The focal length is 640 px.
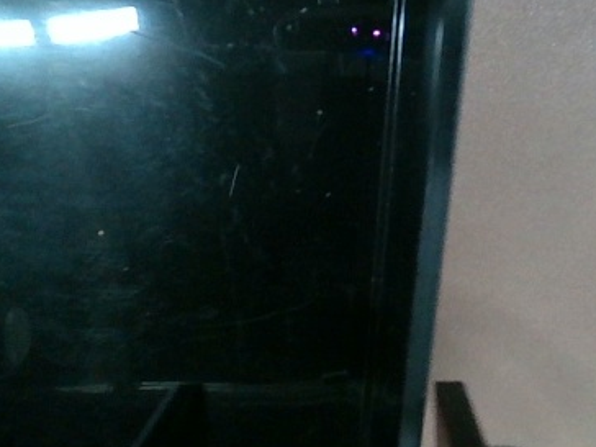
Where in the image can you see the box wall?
(419, 194)

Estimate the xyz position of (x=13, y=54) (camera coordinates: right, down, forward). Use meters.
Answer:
(-0.084, -0.050, 0.193)

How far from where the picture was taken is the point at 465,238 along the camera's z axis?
0.659ft

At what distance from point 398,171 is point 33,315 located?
0.131 metres

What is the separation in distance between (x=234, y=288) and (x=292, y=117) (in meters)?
0.059

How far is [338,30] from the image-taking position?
0.173 m

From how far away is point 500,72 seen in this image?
0.185 m

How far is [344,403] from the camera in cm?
21.3

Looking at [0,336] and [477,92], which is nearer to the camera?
[477,92]

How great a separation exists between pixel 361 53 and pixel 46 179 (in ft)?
0.346

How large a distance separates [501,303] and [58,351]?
0.149 meters

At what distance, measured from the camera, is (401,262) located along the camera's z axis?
6.52 inches

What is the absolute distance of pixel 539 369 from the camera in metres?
0.211

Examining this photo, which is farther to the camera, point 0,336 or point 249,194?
point 0,336

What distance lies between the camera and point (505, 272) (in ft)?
0.666

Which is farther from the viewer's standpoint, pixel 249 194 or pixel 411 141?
pixel 249 194

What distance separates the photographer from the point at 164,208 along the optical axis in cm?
20.3

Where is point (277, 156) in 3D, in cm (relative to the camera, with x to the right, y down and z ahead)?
(-0.6, -2.0, 19.0)
